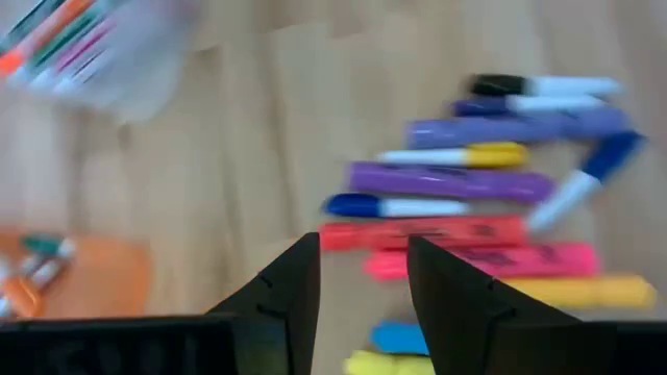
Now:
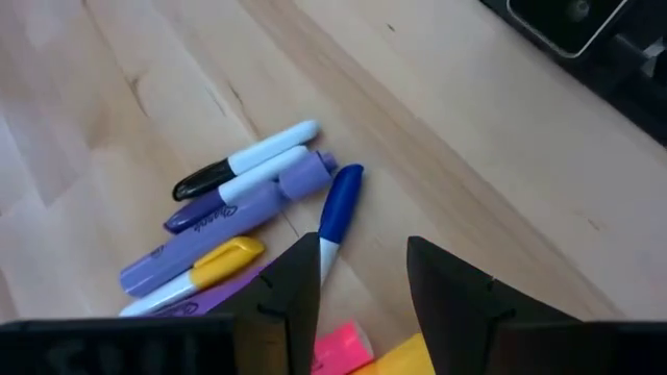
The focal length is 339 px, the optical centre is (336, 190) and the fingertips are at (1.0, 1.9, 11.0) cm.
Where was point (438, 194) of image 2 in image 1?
out of view
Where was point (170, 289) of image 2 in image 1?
[441, 154]
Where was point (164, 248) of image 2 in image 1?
[453, 122]
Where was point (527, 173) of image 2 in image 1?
out of view
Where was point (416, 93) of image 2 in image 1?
out of view
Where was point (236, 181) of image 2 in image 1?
[531, 100]
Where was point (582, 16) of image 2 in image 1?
out of view
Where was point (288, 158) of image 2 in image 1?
[581, 103]
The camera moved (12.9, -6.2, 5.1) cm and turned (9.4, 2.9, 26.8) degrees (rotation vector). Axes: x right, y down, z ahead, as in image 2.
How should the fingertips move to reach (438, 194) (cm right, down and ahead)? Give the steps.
Same point in image 1: out of view, so can't triangulate
Estimated depth ≈ 15.0 cm
Right of the camera = (x - centre x) · depth / focal length = (438 - 336) · 15.0 / 339 = 4.5 cm
Down from the camera = (y - centre y) · depth / focal length = (194 - 190) · 15.0 / 339 = 0.2 cm
From the fingertips = (right, down, depth) - fingertips = (4.5, 0.2, 15.0) - (1.0, 1.9, 11.0) = (3.5, -1.7, 4.0) cm
Is that point where the fingertips would close? no
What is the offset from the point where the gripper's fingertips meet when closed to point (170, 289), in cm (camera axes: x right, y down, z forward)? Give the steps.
Same point in image 1: (441, 154)
Lens distortion: small
With the camera's turn undone = (441, 154) rotated by (-9.4, -2.9, -26.8) degrees = (408, 169)
Disparity in x = 408 - 170 = 238 px
Pixels from centre = 408 - 336 = 72 px
Depth = (focal length · move right - pixels from centre · move ahead) / disparity = (339 · 12.9 - 72 · 5.1) / 238 = (4373.1 - 367.2) / 238 = 4005.9 / 238 = 16.8 cm
Right of the camera = (x - centre x) · depth / focal length = (170 - 336) · 16.8 / 339 = -8.2 cm
Down from the camera = (y - centre y) · depth / focal length = (289 - 190) · 16.8 / 339 = 4.9 cm
From the fingertips = (right, down, depth) - fingertips = (-8.2, 4.9, 16.8) - (1.0, 1.9, 11.0) = (-9.2, 3.0, 5.8) cm
Is that point where the fingertips would close? no
